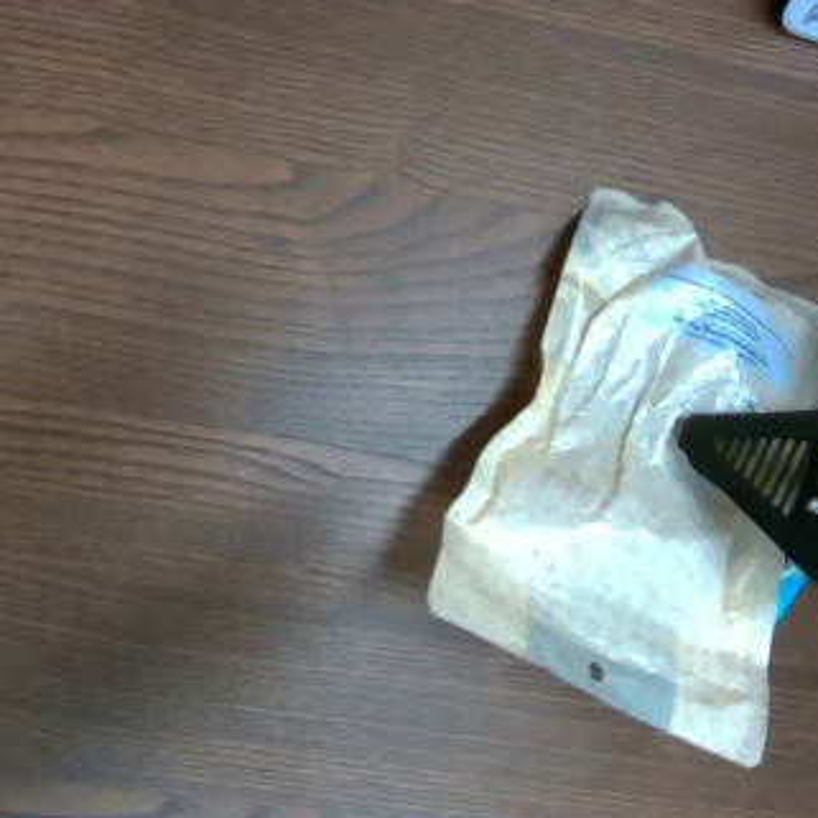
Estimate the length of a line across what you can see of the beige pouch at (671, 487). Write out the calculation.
Real size: about 20.1 cm
Opposite edges: (581, 687), (764, 283)
Size in pixels = sqrt((764 - 581)^2 + (687 - 283)^2) = 444 px
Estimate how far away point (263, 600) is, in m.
0.366
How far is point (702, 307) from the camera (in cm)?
35.6
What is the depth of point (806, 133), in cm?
40.5
